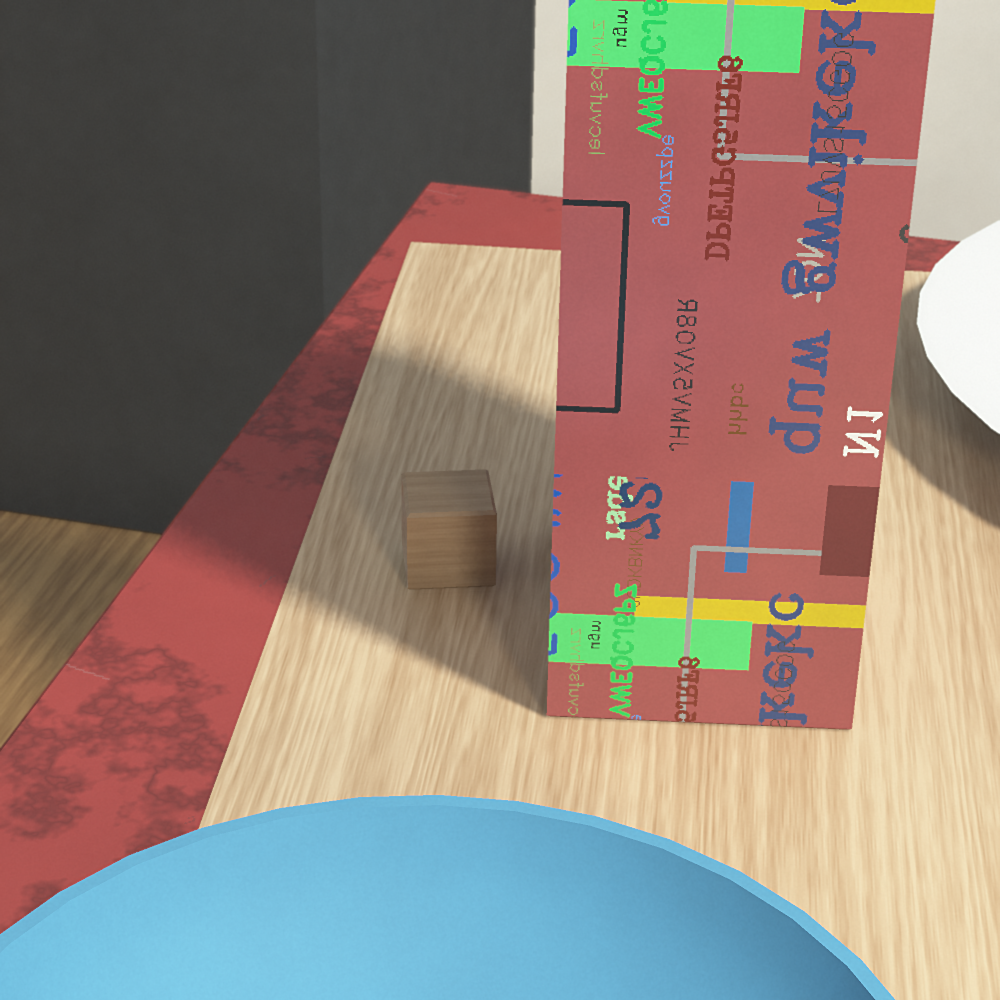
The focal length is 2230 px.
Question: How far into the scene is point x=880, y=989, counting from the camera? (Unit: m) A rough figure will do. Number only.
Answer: 0.36

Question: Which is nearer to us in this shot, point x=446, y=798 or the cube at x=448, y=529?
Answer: point x=446, y=798

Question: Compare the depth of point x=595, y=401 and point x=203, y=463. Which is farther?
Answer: point x=203, y=463

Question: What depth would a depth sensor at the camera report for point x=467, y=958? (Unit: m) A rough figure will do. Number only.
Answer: 0.40

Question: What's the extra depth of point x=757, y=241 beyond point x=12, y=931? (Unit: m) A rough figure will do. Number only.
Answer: 0.06

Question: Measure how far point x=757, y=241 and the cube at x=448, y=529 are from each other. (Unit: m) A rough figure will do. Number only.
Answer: 0.13

